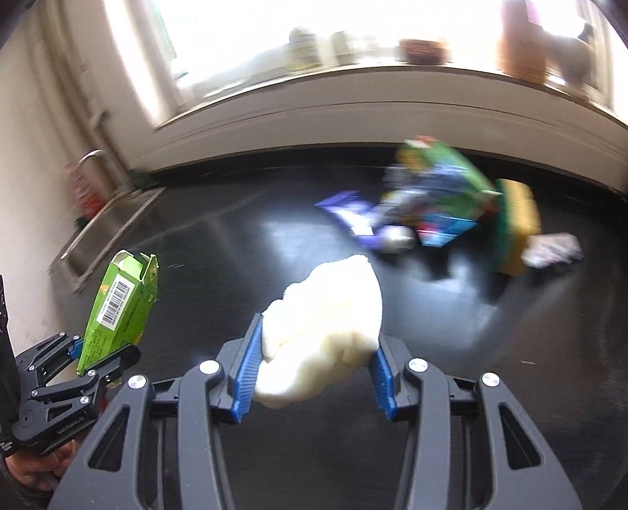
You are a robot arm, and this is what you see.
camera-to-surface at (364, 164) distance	16.1 inches
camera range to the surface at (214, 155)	21.6 inches
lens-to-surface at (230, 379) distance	2.8 inches
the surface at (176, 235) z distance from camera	16.3 inches
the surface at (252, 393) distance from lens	3.2 inches
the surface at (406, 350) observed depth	3.4 inches
